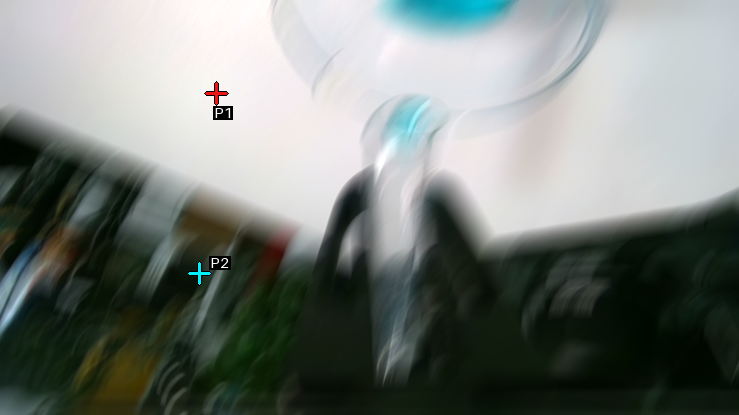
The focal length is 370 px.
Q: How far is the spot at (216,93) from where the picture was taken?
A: Roughly 23.9 cm.
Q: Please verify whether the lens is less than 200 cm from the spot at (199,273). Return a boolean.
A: False
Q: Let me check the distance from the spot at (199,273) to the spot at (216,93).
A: Roughly 277.3 cm.
